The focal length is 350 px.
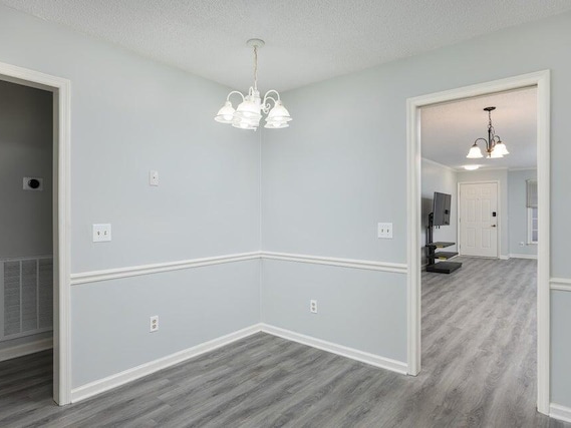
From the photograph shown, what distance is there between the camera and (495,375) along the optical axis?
2.79 metres

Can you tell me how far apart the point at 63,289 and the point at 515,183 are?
1077cm

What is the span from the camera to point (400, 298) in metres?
2.83

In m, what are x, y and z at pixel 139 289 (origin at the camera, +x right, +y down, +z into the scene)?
(-1.13, 0.58, 2.74)

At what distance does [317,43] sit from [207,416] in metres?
2.63

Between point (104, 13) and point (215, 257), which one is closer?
point (104, 13)

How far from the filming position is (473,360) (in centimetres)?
308

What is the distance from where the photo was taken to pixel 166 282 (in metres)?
2.91

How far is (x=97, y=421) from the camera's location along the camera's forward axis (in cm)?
213

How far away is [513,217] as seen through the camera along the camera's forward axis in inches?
384

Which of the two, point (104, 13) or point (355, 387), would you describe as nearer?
point (104, 13)

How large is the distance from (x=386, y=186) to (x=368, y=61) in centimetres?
103

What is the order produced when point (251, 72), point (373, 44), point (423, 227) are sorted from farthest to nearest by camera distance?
point (423, 227), point (251, 72), point (373, 44)

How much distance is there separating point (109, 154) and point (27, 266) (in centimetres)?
146

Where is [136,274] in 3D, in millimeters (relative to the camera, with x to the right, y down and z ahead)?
(-1142, 462, 2707)

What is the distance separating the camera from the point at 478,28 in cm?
235

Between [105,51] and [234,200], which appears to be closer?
[105,51]

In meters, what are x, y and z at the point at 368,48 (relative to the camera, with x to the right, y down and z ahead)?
(0.62, -1.23, 2.63)

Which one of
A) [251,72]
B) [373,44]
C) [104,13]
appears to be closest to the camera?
[104,13]

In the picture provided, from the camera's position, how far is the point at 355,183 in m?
3.10

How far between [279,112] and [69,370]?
2209 millimetres

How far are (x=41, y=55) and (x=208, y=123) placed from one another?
52.5 inches

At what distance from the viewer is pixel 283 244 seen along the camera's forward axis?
363 centimetres
